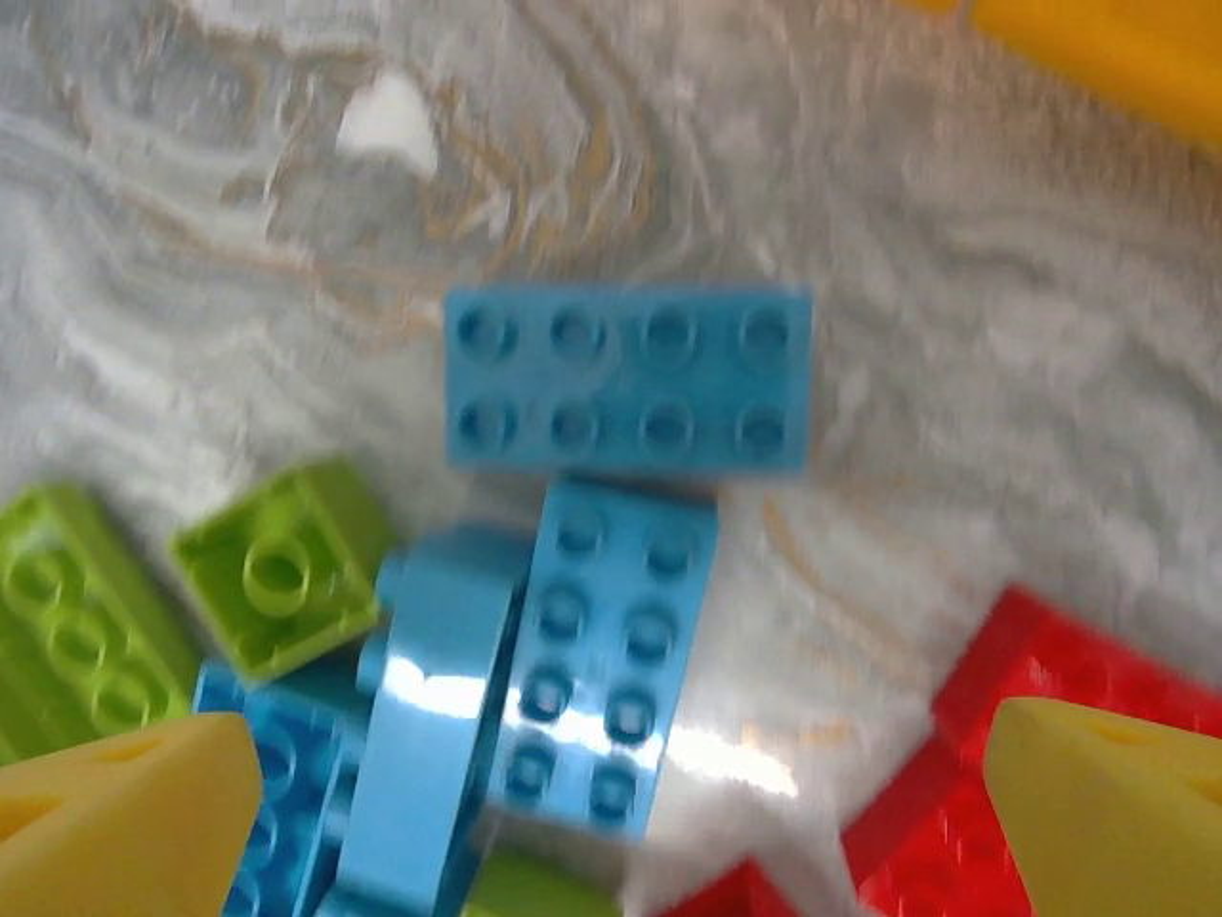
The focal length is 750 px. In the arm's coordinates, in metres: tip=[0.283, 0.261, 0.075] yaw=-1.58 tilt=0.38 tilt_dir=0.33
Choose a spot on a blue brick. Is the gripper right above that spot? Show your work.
Blue brick: pixel (608, 661)
Spot straight below the gripper: (649, 637)
Gap right in the picture ≈ -0.008 m
Gap up in the picture ≈ -0.005 m
Picture right, in the arm's axes = (cos(yaw), sin(yaw)) = (cos(-1.58), sin(-1.58)) = (-0.009, -1.000)
Picture up, in the arm's axes = (-sin(yaw), cos(yaw)) = (1.000, -0.009)
Move = gap right × picture right + gap up × picture up = -0.008 × (-0.009, -1.000) + (-0.005) × (1.000, -0.009) = (-0.005, 0.008) m
New position = tip + move = (0.283, 0.261) + (-0.005, 0.008) = (0.278, 0.269) m
Distance to move = √((-0.005)² + 0.008²) = 0.009 m
Lined up (within 0.02 m)? 0.009 < 0.02, so yes
